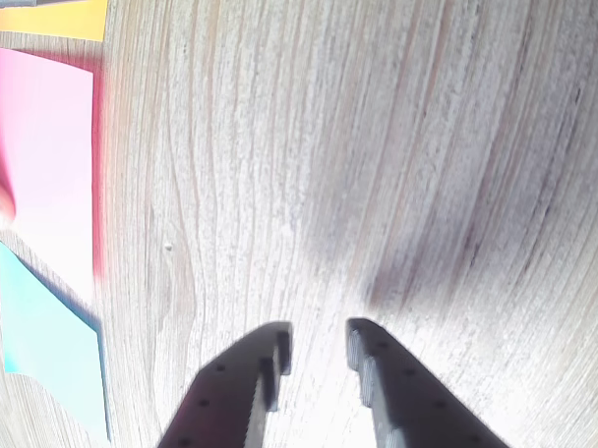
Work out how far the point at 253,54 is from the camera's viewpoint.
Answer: 13.4 cm
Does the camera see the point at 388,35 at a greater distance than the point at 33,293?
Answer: no
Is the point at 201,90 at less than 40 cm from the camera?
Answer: yes
